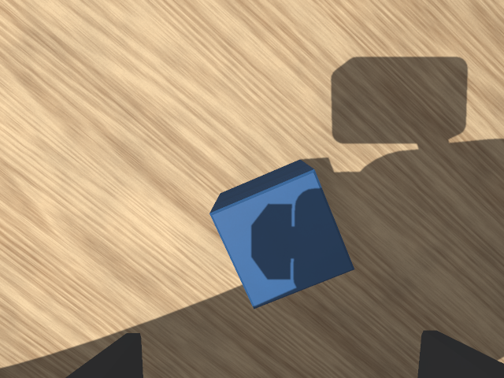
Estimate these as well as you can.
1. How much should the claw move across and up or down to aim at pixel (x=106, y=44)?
left: 4.0 in, up: 4.6 in
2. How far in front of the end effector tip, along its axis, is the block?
3.9 in
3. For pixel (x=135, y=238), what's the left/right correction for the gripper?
left: 3.6 in
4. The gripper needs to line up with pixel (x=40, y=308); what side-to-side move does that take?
left: 6.6 in
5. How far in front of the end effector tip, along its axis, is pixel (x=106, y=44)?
6.5 in
